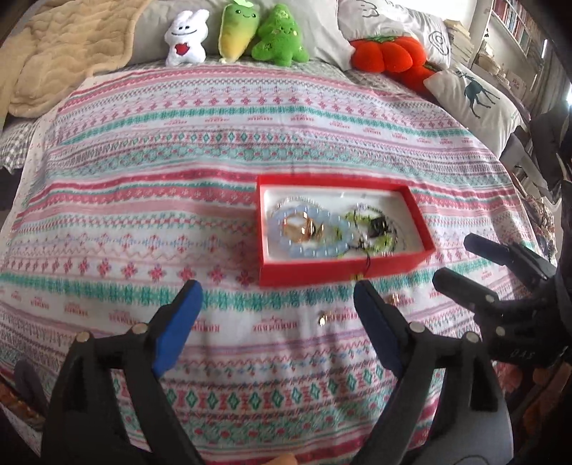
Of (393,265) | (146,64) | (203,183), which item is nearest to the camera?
(393,265)

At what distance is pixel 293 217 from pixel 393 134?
0.332 meters

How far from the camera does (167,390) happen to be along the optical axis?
0.424 feet

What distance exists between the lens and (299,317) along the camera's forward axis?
190mm

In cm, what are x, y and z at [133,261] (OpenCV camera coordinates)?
(-13.6, 3.3, 17.5)

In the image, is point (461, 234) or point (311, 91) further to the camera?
point (311, 91)

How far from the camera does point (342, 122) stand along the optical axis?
14.18 inches

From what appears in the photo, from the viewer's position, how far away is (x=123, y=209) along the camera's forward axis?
0.671ft

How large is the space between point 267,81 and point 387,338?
434 mm

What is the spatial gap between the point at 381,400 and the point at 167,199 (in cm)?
30.1

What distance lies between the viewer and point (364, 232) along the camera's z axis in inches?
8.02

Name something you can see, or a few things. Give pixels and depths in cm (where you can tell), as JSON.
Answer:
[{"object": "deer pillow", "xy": [476, 97]}, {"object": "red jewelry box", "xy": [272, 275], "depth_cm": 17.9}, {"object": "red pumpkin cushion", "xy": [390, 54], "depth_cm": 51.7}, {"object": "pale blue bead bracelet", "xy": [311, 250]}, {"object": "black charm", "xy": [375, 229], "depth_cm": 20.3}]

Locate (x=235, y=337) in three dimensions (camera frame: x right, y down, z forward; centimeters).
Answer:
(-3.5, 9.5, 16.8)

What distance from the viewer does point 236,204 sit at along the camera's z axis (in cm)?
24.7

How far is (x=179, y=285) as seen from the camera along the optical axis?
0.175 m

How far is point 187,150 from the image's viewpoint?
25.3 centimetres

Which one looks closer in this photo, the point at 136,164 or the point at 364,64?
the point at 136,164

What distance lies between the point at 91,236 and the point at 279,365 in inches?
8.86
